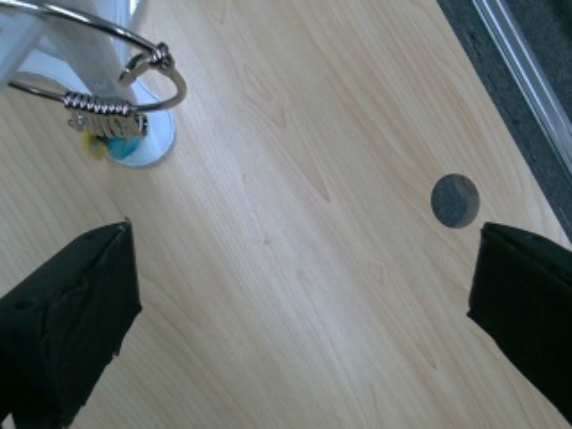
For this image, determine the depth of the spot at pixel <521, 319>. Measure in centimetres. About 8.0 centimetres.
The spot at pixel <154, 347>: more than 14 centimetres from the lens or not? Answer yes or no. Yes.
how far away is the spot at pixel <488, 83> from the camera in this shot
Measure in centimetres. About 107.8 centimetres.
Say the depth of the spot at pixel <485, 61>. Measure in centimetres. About 107.9 centimetres.
